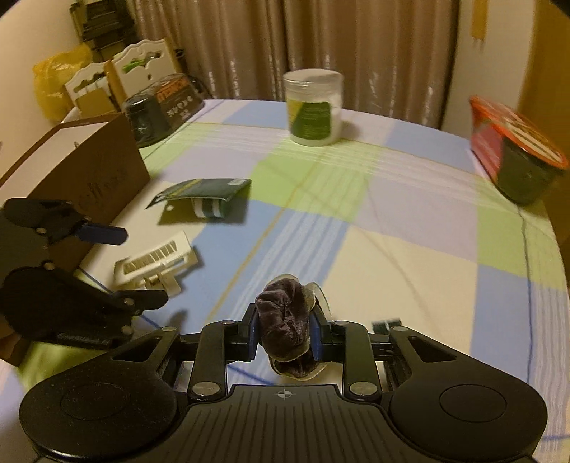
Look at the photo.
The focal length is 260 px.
> Estimate the distance that separates point (x=299, y=17) and point (x=164, y=205). (Unit: mm)
Approximately 1272 mm.
> Please tell me the depth of point (x=218, y=40) as seen from the camera. (Unit: mm)
Approximately 1233 mm.
> Please estimate how far point (x=175, y=138) lies from point (x=218, y=40). (Unit: mm)
Approximately 1232 mm.
> Tell me the distance between the camera and point (x=92, y=252). (Unit: mm)
Approximately 285 mm.
> How far is point (x=105, y=72) from me, looking through this camera? (Unit: mm)
Approximately 757 mm.
> From this vantage point, how far off is point (x=164, y=205)? (Unit: mm)
Approximately 329 mm.
> If you measured from the camera, would point (x=299, y=17) or point (x=228, y=338) be closer?
Point (x=228, y=338).
